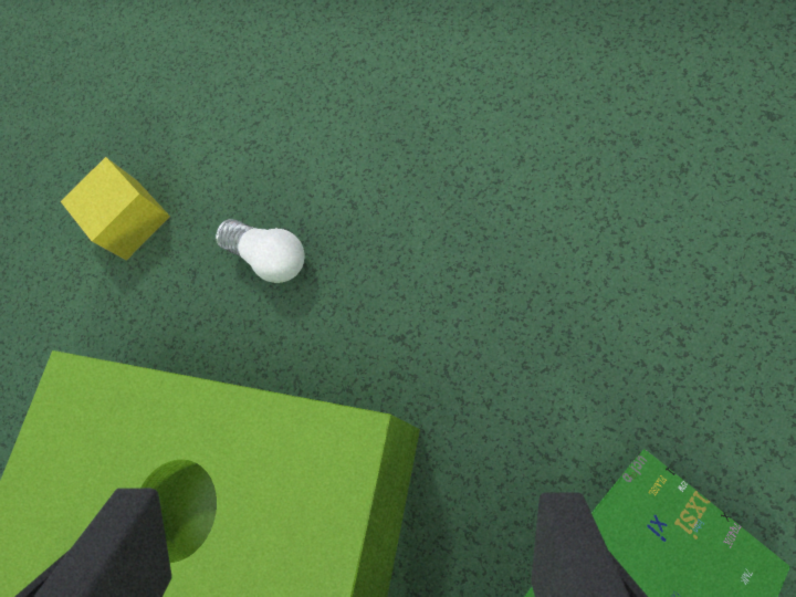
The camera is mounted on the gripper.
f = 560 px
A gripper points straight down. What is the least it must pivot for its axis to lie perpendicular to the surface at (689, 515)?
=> About 37 deg
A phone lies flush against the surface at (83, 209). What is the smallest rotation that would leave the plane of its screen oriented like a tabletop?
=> About 0 deg
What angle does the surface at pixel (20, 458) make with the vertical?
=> About 90 deg
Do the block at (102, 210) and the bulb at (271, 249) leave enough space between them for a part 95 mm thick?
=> No
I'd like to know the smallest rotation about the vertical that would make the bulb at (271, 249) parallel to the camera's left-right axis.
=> About 29 deg
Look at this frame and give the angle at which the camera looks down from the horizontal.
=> About 64 deg
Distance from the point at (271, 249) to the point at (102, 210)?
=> About 113 mm
